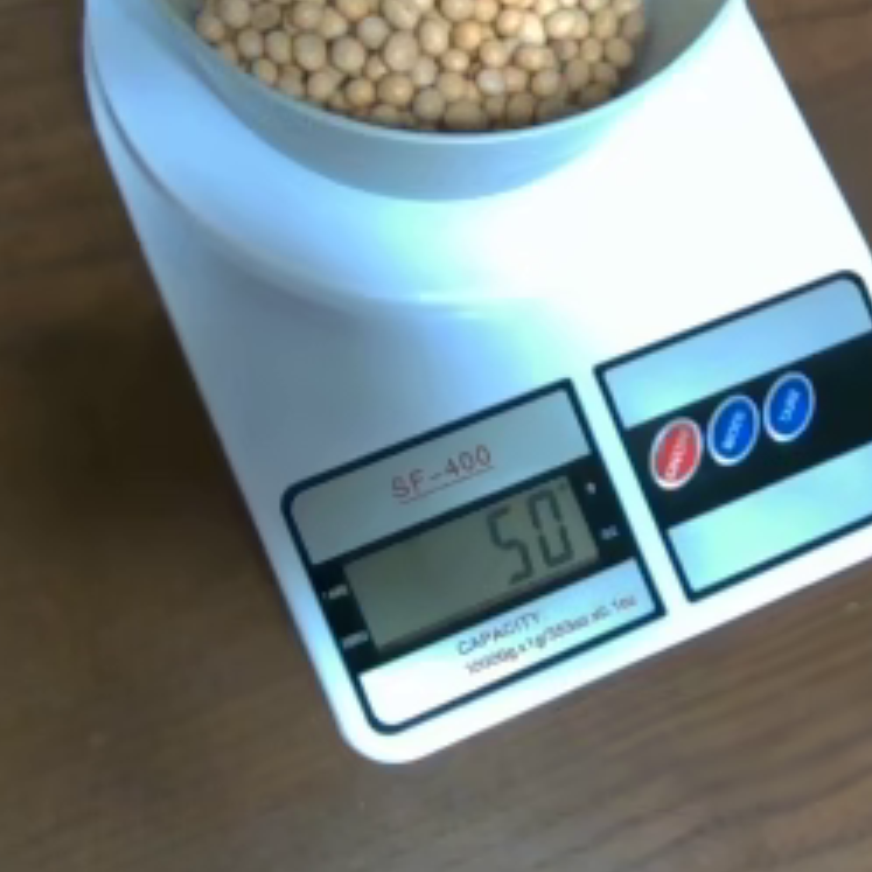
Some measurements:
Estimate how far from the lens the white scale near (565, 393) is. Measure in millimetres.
I'd estimate 246 millimetres.
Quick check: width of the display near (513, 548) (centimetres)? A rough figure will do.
roughly 2 centimetres
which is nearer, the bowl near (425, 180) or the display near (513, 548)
It's the bowl.
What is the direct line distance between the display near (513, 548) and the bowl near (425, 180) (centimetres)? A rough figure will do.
It comes to 8 centimetres.
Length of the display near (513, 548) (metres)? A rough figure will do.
Looks like 0.05 metres.
